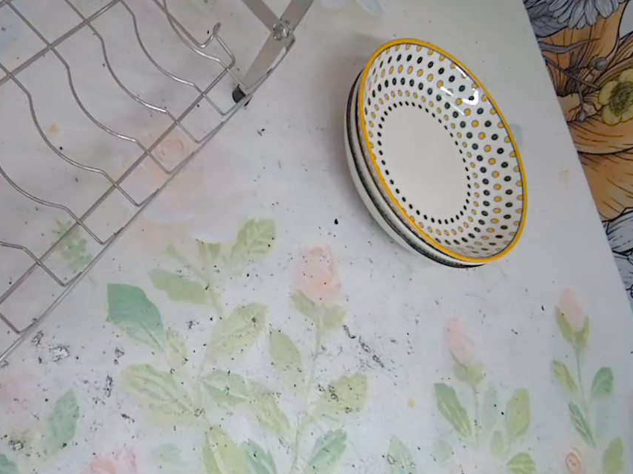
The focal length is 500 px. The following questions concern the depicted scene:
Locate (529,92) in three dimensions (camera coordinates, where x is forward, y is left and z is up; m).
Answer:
(0.727, -0.263, 0.169)

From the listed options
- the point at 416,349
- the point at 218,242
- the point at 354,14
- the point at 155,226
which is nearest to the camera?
the point at 155,226

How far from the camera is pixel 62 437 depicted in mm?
266

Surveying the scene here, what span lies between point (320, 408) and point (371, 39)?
15.09 inches

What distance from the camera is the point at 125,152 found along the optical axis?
35.9 cm

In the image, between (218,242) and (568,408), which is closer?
(218,242)

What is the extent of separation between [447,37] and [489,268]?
27.9 centimetres

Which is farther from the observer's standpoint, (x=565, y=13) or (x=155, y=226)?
(x=565, y=13)

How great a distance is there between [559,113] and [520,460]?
456 mm

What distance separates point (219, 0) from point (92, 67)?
0.484 ft

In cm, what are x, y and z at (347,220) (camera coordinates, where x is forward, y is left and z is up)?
(46.4, -2.4, 1.2)

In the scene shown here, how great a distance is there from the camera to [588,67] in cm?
80.3

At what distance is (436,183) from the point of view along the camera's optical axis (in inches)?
20.26

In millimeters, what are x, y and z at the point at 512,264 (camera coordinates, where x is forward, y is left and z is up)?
(575, -200, -30)

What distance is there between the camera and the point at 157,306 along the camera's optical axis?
1.086 feet

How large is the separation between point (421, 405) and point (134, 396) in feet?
0.808

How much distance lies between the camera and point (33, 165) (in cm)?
31.6

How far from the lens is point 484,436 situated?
1.513 feet

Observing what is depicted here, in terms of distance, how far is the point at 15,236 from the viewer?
0.292 meters

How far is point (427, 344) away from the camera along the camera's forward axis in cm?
46.3

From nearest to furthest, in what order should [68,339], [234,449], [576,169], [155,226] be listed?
1. [68,339]
2. [234,449]
3. [155,226]
4. [576,169]

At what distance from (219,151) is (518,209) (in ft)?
0.962

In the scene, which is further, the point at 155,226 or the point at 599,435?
the point at 599,435
